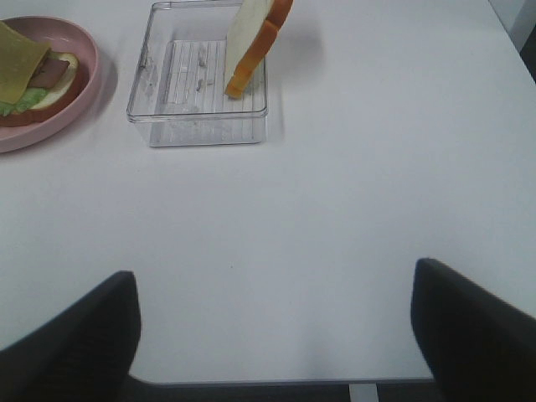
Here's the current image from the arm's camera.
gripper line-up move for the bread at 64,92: 21 cm left, then 1 cm up
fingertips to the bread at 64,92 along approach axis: 36 cm
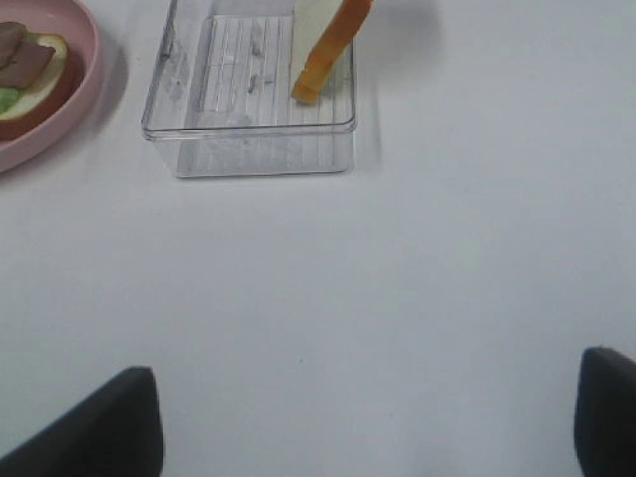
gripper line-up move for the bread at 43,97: 21 cm left, then 0 cm up
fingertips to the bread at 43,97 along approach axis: 35 cm
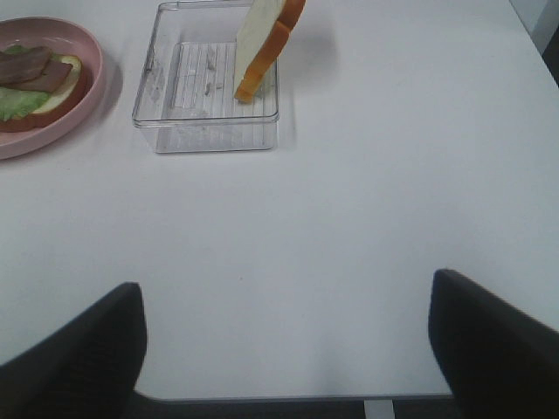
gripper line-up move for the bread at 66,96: 21 cm left, then 1 cm up
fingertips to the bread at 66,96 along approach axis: 35 cm
